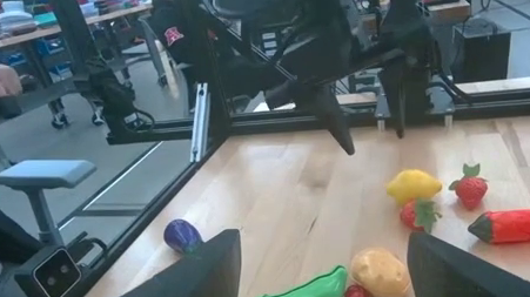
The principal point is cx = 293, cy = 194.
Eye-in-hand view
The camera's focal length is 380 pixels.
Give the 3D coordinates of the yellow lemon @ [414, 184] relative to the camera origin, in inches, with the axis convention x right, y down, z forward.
5.3, -0.2, 16.5
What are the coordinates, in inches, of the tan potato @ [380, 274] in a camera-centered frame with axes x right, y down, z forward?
2.9, 2.8, 12.5
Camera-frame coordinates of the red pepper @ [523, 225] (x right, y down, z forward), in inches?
8.5, 1.3, 13.9
